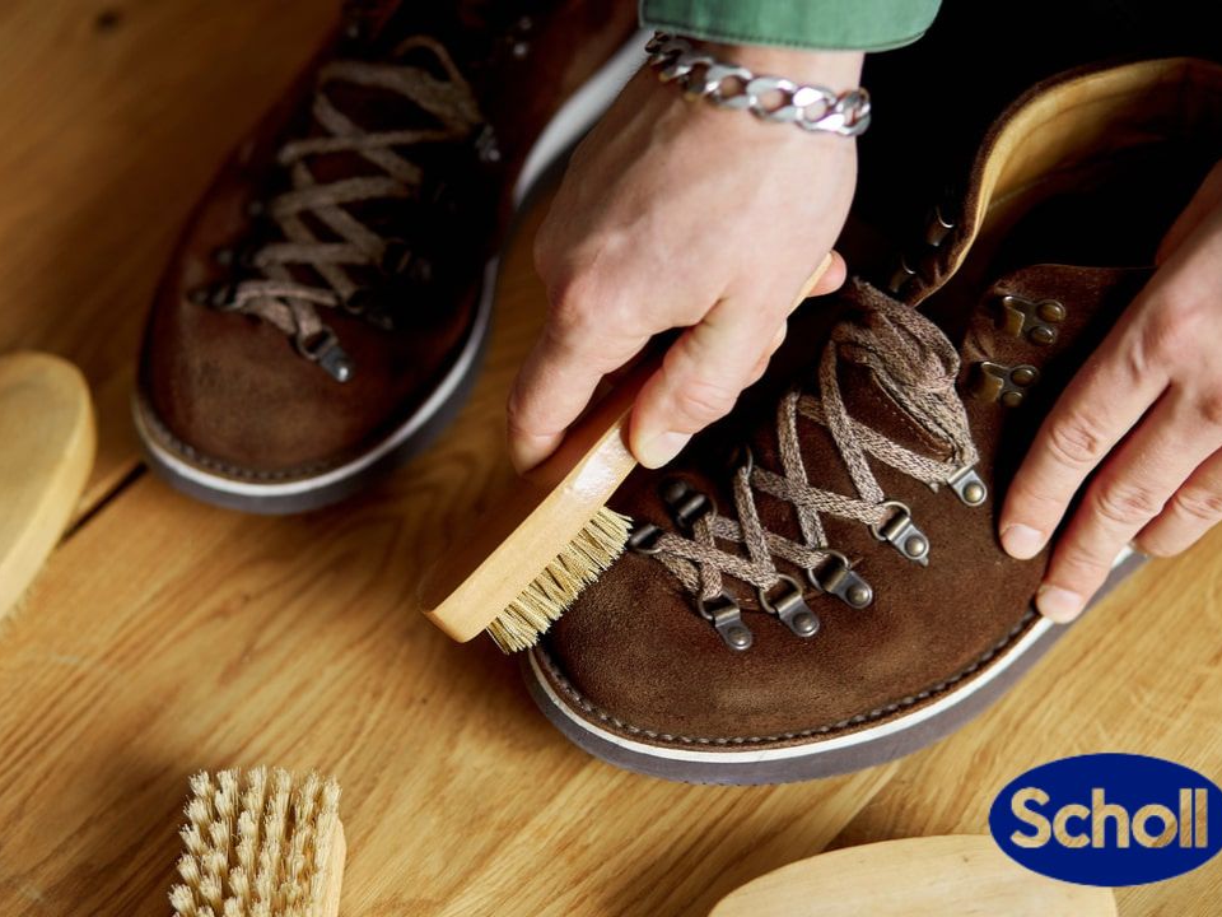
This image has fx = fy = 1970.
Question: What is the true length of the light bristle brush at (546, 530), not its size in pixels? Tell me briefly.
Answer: Around 6.4 inches, longest side.

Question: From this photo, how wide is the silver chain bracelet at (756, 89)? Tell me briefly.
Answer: Probably around 0.4 inches.

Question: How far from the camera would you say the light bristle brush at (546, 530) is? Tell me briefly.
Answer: Somewhere near 23.6 inches.

